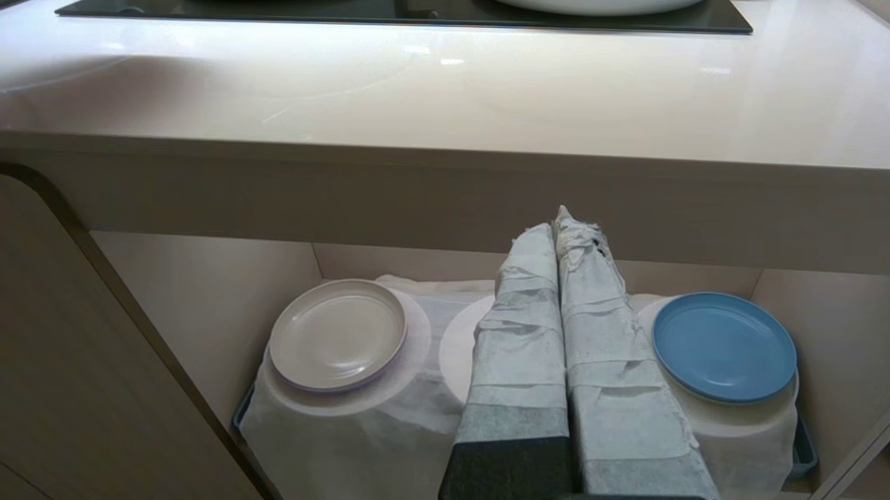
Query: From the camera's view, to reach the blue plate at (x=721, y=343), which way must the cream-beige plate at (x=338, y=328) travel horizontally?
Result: Right.
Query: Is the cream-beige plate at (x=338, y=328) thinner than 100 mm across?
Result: No.
